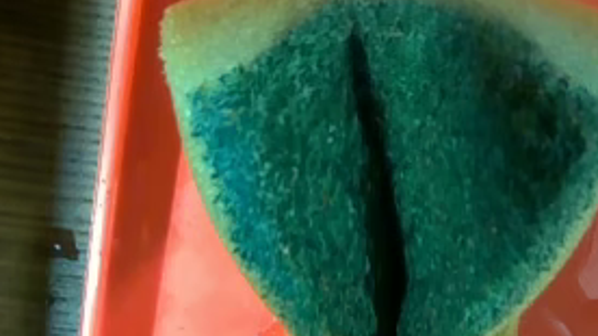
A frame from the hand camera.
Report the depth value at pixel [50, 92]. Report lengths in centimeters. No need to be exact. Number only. 16
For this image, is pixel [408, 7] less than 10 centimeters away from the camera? yes
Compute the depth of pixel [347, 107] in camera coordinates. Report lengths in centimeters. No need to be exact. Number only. 8
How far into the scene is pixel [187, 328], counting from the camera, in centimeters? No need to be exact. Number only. 18
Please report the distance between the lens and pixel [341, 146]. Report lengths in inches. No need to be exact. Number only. 3
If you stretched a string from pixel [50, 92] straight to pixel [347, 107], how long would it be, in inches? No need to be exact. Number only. 4
